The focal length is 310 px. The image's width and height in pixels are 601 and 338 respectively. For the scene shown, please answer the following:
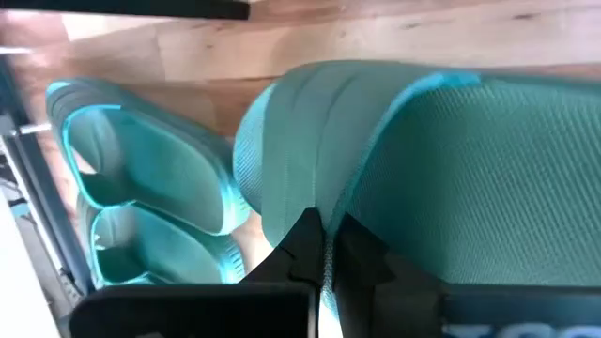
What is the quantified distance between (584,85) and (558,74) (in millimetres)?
16

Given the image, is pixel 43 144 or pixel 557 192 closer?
pixel 557 192

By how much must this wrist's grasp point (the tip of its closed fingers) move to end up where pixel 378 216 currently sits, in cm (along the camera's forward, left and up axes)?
(1.6, -2.1, 0.1)

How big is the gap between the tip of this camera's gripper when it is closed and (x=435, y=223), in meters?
0.045

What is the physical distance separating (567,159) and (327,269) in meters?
0.089

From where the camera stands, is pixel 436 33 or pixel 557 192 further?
pixel 436 33

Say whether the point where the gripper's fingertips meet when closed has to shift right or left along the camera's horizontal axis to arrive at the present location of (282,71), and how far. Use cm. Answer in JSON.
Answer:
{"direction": "left", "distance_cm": 2.3}

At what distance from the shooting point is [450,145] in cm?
11.5

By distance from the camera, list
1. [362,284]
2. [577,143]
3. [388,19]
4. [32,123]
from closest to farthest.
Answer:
1. [362,284]
2. [577,143]
3. [388,19]
4. [32,123]

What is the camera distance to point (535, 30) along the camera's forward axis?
0.120 meters

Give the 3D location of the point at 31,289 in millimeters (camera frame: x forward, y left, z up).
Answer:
(164, 148, -64)

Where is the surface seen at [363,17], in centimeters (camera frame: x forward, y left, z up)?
(15.3, -3.1, 7.8)

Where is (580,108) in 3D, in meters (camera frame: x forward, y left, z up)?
(0.100, -0.092, 0.021)

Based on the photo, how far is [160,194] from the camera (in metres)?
0.278

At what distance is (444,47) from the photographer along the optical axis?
139mm

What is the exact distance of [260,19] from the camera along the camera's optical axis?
185 mm

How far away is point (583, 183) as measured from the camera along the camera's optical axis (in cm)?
10.0

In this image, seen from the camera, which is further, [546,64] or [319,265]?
[546,64]

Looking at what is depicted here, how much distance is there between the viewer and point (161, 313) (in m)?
0.035

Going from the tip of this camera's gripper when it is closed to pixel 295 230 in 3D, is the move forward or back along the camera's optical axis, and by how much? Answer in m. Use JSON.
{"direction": "back", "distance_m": 0.024}

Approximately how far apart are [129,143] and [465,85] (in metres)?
0.273

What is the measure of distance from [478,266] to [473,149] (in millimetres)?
47

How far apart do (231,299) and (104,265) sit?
13.89 inches

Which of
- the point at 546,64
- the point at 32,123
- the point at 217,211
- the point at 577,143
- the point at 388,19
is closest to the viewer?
the point at 577,143

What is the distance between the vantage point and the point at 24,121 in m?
0.464

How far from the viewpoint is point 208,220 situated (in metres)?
0.243

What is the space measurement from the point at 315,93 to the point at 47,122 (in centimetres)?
48.1
